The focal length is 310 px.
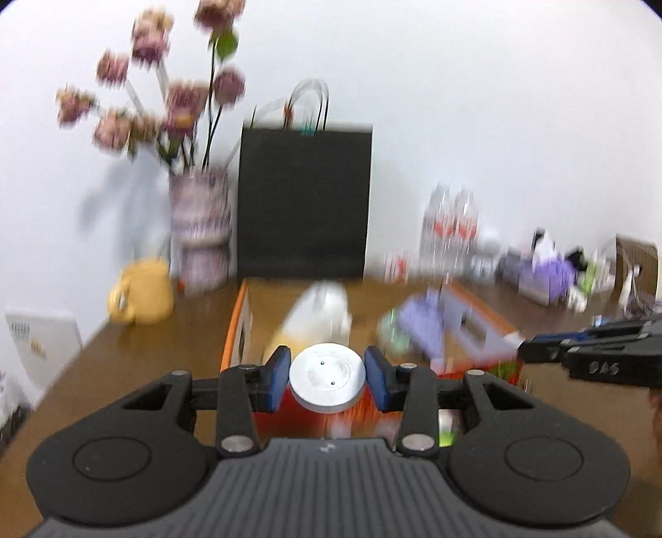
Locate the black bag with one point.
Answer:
(305, 203)

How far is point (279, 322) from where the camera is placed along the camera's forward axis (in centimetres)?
47.4

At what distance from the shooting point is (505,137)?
0.675 m

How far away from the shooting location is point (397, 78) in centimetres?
60.4

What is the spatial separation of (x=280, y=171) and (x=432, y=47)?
509mm

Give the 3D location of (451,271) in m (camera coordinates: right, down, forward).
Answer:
(0.312, -0.015, 0.747)

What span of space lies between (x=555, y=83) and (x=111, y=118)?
1.143 m

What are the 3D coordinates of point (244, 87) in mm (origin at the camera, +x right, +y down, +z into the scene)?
(-145, -324, 442)

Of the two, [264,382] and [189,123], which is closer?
[264,382]

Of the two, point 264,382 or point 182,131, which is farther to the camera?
point 182,131

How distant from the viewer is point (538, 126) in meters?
0.670

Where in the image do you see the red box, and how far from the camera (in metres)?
(475, 327), 0.406 metres

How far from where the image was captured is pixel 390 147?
0.663 m

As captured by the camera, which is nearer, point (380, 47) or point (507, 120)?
point (380, 47)

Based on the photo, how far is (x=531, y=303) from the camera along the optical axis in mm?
597

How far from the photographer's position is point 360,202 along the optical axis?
58.3 cm

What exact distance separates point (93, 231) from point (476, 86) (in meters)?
1.067

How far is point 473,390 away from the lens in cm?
8.2

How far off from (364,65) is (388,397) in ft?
2.367
